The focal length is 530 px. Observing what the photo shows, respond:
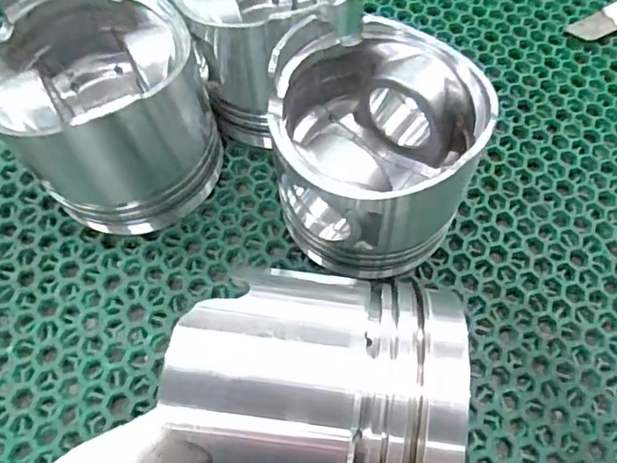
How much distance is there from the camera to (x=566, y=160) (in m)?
0.300

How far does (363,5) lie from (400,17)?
0.085 feet

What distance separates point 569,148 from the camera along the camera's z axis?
30.2 centimetres

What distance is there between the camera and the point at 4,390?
0.253 meters

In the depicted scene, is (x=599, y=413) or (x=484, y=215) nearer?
(x=599, y=413)

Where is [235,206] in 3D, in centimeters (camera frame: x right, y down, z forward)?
(-3.9, -1.4, 29.2)

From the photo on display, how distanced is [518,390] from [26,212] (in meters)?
0.267

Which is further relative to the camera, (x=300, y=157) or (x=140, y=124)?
(x=140, y=124)

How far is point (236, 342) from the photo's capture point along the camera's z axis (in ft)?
0.537

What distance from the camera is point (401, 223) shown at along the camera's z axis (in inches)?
9.45

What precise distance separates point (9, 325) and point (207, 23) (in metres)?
0.172

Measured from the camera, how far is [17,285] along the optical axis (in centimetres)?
27.6

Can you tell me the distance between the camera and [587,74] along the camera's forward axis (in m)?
0.327

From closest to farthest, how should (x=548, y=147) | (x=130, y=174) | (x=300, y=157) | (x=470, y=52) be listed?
(x=300, y=157) → (x=130, y=174) → (x=548, y=147) → (x=470, y=52)

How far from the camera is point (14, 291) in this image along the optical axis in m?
0.274

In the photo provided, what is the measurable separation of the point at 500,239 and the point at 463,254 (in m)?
0.022

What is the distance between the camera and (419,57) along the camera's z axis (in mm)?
235

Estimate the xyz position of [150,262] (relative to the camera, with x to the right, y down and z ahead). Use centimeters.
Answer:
(-8.1, 1.6, 28.0)

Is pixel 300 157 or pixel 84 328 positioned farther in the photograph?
pixel 84 328

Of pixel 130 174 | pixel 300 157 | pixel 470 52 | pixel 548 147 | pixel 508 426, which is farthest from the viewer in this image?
pixel 470 52

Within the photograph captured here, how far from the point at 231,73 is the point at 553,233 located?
0.189m

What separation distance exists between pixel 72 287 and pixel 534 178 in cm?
25.4

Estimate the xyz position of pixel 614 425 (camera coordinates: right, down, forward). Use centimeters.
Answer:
(14.2, 9.0, 23.4)
